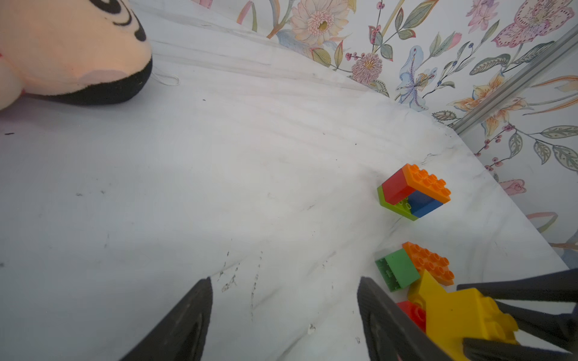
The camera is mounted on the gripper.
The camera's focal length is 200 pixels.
Sideways distance, fingertips to the orange brick at <428, 261>?
Around 17.5 cm to the right.
What about the green brick at <402, 208>, within 10 cm of the jaw tips? Answer yes or no.
No.
What is the forward (approach-axis) distance from the jaw tips to the orange brick at <428, 261>?
About 11.5 cm along the axis.
